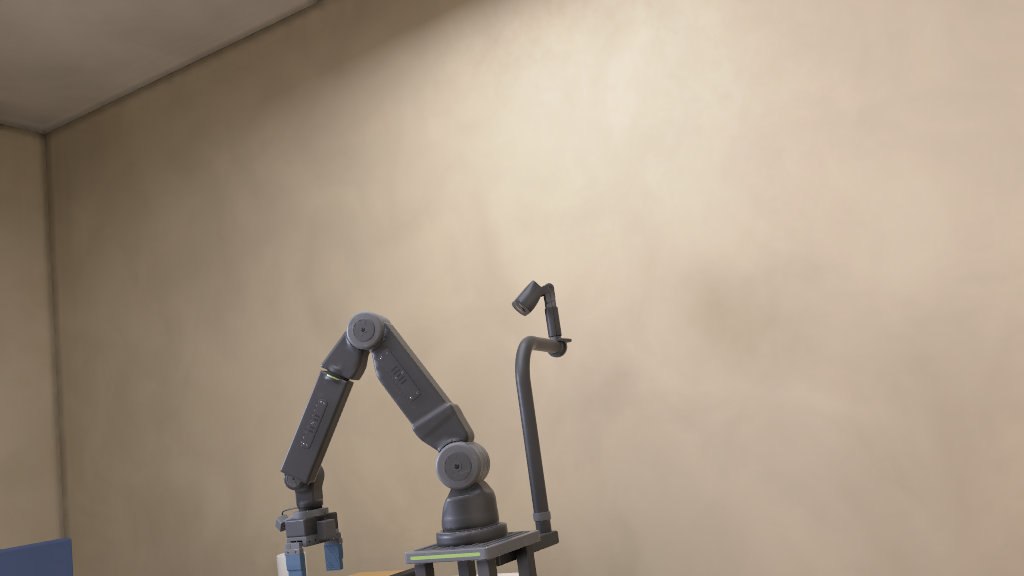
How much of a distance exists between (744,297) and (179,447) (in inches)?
85.36

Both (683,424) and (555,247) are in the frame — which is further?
(555,247)

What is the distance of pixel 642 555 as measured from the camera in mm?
2280

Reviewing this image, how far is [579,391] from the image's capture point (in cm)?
240.8

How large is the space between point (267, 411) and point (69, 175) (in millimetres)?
1545

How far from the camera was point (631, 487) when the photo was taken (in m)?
2.310

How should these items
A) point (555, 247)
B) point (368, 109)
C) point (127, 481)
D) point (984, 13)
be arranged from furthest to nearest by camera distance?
1. point (127, 481)
2. point (368, 109)
3. point (555, 247)
4. point (984, 13)

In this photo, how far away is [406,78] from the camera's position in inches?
110.42

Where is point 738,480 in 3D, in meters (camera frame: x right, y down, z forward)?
(0.568, 0.483, 2.169)

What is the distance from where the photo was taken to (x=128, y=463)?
335.4 cm

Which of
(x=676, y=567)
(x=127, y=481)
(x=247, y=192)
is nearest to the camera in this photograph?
(x=676, y=567)

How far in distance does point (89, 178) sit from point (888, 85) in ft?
10.137

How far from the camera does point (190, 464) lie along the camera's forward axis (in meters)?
3.177

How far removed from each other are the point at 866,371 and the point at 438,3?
1702 mm

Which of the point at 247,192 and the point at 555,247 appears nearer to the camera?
the point at 555,247

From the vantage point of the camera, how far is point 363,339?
5.493ft

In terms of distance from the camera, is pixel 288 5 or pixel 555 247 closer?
pixel 555 247

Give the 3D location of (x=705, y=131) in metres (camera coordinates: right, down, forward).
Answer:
(0.511, -0.413, 2.282)

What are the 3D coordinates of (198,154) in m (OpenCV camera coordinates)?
(-1.192, -0.508, 3.286)

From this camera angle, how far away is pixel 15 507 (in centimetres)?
337.8

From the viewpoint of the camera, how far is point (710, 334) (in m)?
2.233

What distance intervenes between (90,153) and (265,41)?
1.050 m

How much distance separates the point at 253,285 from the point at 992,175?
2318mm
